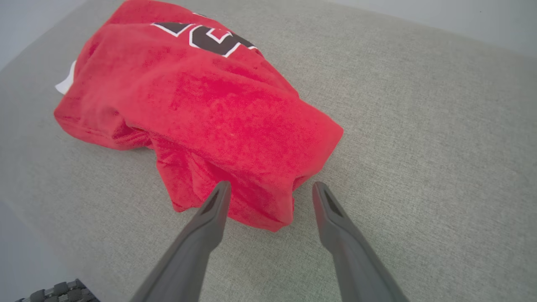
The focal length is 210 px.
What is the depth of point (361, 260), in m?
0.065
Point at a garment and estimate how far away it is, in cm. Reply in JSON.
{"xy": [178, 91], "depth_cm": 14.0}
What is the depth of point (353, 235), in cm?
7.4
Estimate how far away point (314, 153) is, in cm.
13.4
